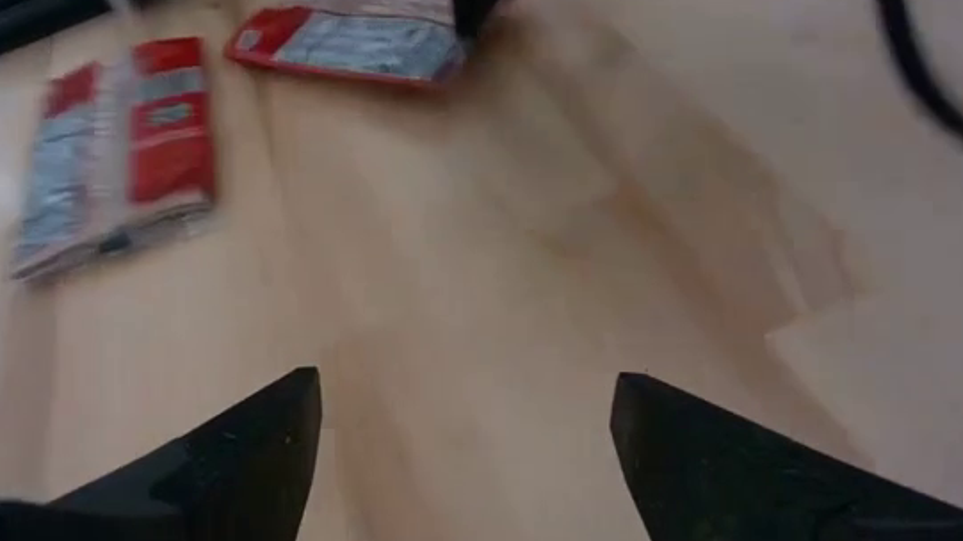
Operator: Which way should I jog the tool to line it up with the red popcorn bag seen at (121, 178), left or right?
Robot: left
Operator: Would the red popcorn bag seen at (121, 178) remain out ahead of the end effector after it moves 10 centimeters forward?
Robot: Yep
